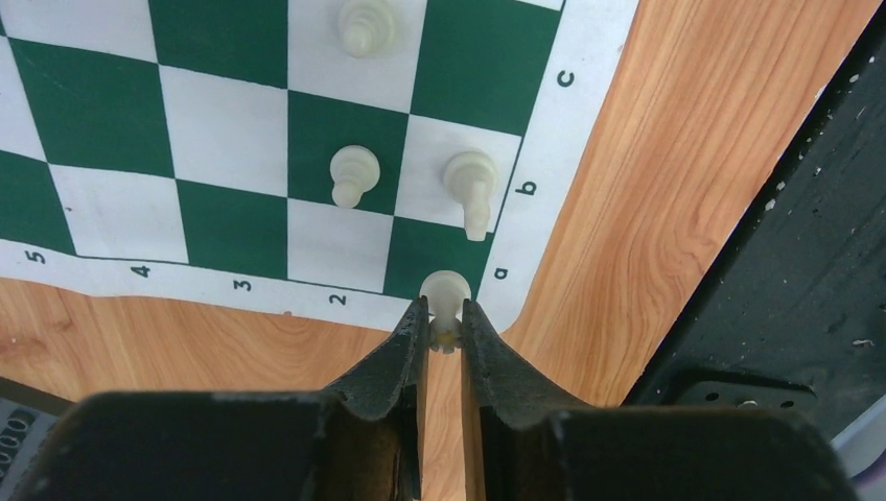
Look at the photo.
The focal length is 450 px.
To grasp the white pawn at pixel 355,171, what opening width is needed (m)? 0.015
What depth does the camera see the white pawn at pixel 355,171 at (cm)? 14.4
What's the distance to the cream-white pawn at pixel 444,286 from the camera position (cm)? 15.6
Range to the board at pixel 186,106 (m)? 0.137
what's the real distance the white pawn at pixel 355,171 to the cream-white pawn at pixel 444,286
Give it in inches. 1.9
